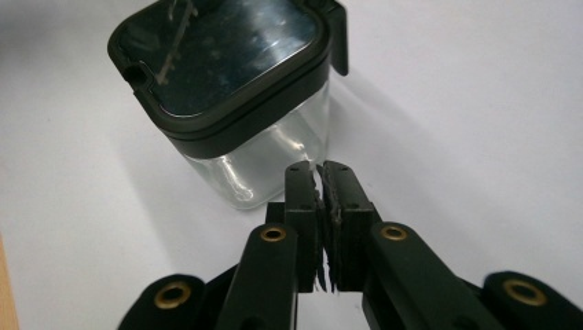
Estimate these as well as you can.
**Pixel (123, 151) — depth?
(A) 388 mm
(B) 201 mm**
B

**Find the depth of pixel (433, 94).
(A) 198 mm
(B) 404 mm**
A

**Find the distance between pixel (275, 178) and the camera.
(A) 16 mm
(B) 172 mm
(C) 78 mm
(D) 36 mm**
B

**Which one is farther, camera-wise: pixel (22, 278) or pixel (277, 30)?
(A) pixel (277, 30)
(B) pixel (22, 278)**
B

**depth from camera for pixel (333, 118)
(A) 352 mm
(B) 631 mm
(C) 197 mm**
C

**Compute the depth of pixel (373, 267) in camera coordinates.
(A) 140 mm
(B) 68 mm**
B

